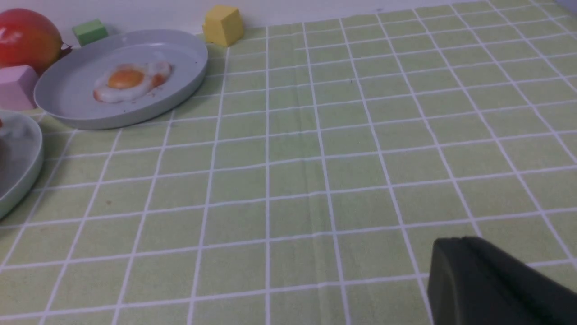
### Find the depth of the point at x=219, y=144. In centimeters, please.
37.1 cm or so.

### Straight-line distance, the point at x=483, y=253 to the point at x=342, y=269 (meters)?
Looks like 0.175 m.

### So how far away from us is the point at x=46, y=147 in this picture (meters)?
The depth is 0.394 m.

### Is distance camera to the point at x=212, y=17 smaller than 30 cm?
no

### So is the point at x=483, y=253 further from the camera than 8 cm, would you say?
yes

